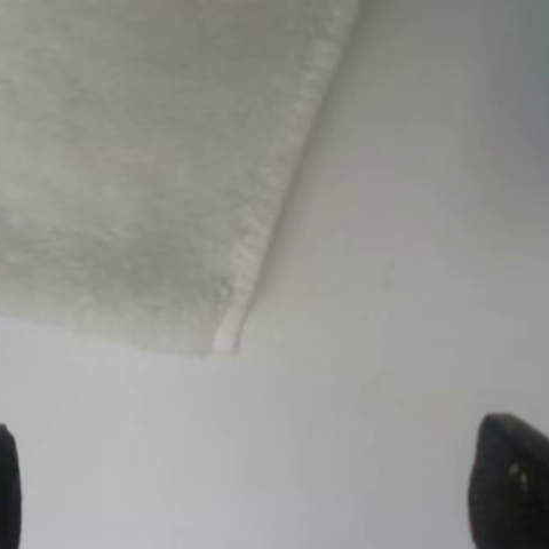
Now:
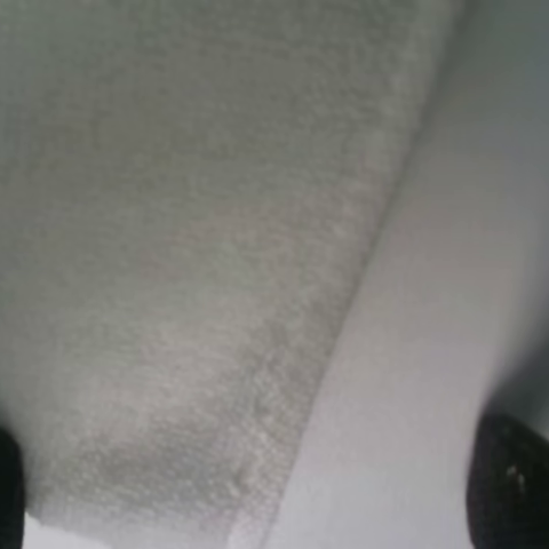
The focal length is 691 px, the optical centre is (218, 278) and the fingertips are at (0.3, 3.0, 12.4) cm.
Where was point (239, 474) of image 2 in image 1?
[226, 277]
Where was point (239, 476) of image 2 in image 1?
[227, 279]
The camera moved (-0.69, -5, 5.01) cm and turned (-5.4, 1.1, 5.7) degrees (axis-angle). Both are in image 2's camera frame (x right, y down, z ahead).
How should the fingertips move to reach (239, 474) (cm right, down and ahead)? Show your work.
Same point in image 1: (226, 277)
Lens distortion: small
Corrected for the turn = (226, 277) rotated by (5.4, -1.1, -5.7) degrees = (209, 212)
Shift in y = 212 - 474 = -262 px
Pixels from centre = 212 - 278 = -66 px
Depth = (focal length * move down - pixels from centre * move ahead) / shift = (691 * (-5) - (-66) * 5.01) / (-262) = (-3455 - (-330.66)) / (-262) = -3124.34 / (-262) = 11.9 cm
Right of the camera = (x - centre x) * depth / focal length = (239 - 218) * 11.9 / 691 = 0.4 cm
Down from the camera = (y - centre y) * depth / focal length = (474 - 278) * 11.9 / 691 = 3.4 cm
From the fingertips = (right, down, depth) - fingertips = (0.4, 3.4, 11.9) - (0.3, 3.0, 12.4) = (0.1, 0.4, -0.5) cm
Would closing now pinch that exact spot? yes
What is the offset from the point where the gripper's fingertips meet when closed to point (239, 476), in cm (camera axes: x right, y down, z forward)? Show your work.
Same point in image 1: (227, 279)
Lens distortion: small
Corrected for the turn = (227, 279) rotated by (5.4, -1.1, -5.7) degrees = (211, 214)
Shift in y = 214 - 476 = -262 px
Pixels from centre = 214 - 278 = -64 px
Depth = (focal length * move down - pixels from centre * move ahead) / shift = (691 * (-5) - (-64) * 5.01) / (-262) = (-3455 - (-320.64)) / (-262) = -3134.36 / (-262) = 12.0 cm
Right of the camera = (x - centre x) * depth / focal length = (239 - 218) * 12.0 / 691 = 0.4 cm
Down from the camera = (y - centre y) * depth / focal length = (476 - 278) * 12.0 / 691 = 3.4 cm
From the fingertips = (right, down, depth) - fingertips = (0.4, 3.4, 12.0) - (0.3, 3.0, 12.4) = (0.1, 0.4, -0.4) cm
Would closing now pinch that exact spot? yes
